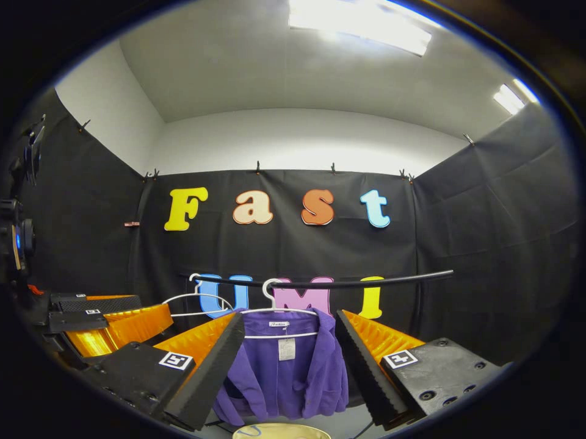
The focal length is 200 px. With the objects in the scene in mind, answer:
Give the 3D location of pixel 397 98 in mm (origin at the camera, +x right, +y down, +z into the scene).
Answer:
(1320, -1728, 1702)

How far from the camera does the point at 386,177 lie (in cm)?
127.5

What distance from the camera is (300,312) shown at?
0.474 meters

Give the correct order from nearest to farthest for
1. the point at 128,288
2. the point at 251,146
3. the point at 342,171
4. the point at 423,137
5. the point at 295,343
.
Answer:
the point at 295,343 → the point at 128,288 → the point at 342,171 → the point at 251,146 → the point at 423,137

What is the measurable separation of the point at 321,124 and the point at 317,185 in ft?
3.944

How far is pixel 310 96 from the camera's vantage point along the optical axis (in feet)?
6.022

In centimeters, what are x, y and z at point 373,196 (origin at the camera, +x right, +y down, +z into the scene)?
(52.7, -17.1, 118.2)

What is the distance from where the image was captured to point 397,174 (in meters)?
1.321

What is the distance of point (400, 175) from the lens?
1305mm

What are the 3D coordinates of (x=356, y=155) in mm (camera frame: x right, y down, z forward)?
(620, -709, 1740)

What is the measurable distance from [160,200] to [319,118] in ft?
6.207

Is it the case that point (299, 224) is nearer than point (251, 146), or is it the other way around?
point (299, 224)

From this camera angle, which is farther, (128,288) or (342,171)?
(342,171)

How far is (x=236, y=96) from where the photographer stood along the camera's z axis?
1.732 m

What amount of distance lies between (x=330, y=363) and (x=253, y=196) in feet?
3.345

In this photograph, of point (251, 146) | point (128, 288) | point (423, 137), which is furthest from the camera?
point (423, 137)

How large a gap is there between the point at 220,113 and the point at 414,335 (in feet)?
9.963

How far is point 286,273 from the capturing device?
972 mm

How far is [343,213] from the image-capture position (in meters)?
1.125

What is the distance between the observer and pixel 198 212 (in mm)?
1062

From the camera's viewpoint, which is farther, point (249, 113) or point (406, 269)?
point (249, 113)

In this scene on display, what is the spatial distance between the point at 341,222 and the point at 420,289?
2.254 ft

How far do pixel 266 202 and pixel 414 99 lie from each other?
2428mm
